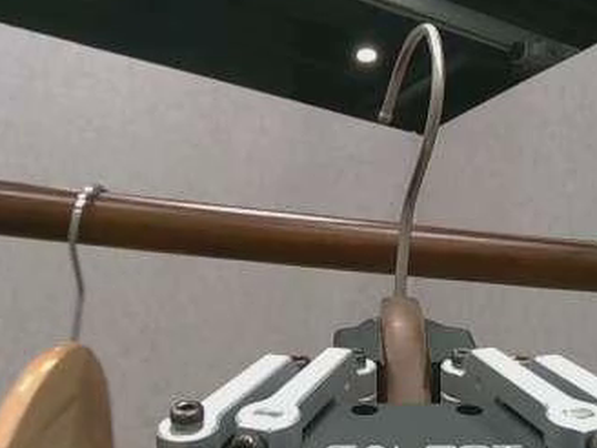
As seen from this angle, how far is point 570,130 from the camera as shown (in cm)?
165.2

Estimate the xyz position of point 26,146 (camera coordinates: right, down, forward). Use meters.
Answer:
(-0.701, -0.204, 1.907)

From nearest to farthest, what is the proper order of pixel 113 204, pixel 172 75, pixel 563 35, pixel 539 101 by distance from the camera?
1. pixel 113 204
2. pixel 539 101
3. pixel 172 75
4. pixel 563 35

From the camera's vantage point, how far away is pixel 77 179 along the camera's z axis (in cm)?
190.1

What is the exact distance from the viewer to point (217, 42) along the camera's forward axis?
519.5 cm

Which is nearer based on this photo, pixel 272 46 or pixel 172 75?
pixel 172 75

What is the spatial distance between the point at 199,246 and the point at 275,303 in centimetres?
180.8

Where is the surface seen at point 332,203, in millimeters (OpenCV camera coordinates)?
(107, -67, 2198)

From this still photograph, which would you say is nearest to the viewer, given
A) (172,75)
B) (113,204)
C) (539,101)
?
(113,204)

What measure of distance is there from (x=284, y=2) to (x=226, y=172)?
3.161 m

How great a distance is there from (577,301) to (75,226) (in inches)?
56.12

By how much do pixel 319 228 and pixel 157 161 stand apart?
177.8cm

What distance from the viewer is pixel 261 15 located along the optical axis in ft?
17.638

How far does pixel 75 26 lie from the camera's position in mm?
4874

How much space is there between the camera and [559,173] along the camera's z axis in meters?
1.660

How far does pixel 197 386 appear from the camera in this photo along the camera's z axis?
1983 mm

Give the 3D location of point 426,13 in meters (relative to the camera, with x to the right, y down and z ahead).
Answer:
(0.701, -1.150, 3.782)

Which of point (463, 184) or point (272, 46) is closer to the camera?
point (463, 184)

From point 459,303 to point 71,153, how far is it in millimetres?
1115

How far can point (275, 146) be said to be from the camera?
2168 millimetres

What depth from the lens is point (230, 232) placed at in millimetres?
303

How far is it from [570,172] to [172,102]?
43.95 inches

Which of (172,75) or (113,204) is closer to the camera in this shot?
(113,204)
